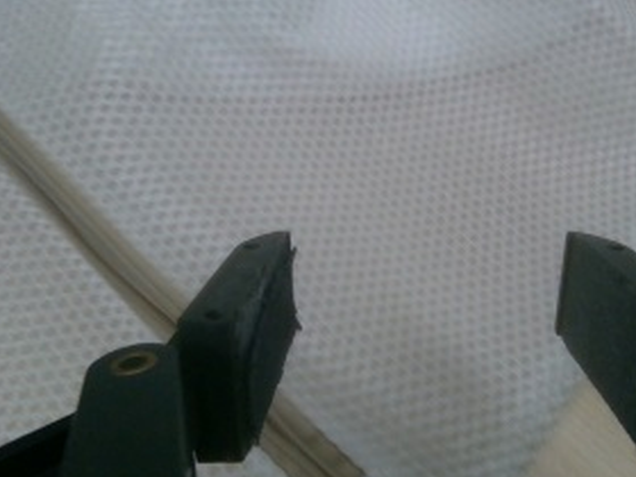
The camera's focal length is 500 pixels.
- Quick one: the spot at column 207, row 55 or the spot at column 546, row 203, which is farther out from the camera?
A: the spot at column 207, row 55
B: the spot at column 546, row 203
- A
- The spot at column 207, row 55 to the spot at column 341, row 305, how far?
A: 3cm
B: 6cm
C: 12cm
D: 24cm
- C
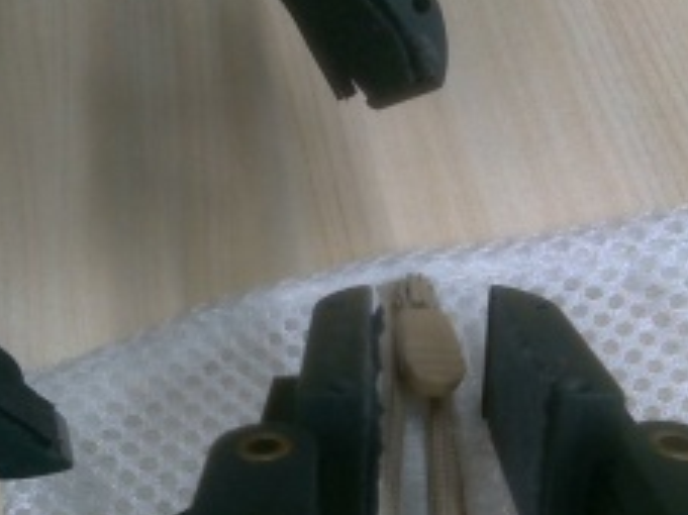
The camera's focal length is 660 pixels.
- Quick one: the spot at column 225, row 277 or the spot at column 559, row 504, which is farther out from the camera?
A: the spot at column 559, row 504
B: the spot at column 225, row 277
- B
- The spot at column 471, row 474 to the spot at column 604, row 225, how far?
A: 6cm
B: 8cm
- A
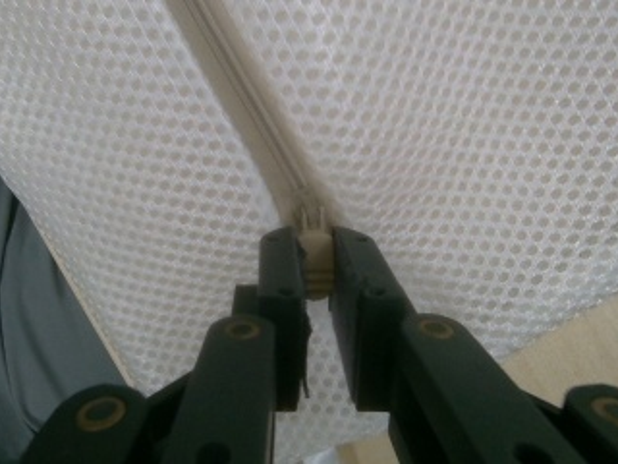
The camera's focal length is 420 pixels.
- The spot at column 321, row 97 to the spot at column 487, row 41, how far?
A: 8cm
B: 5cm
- B
